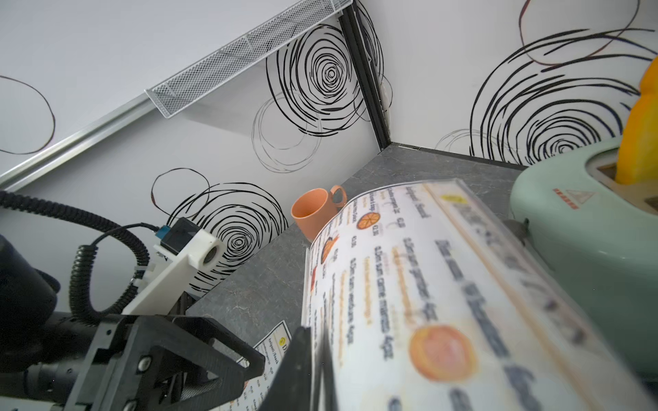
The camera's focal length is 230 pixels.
[request] Straight-line distance, gripper fingertips to the orange mug in centimetres? Roughly is fine.
[reply] about 36 cm
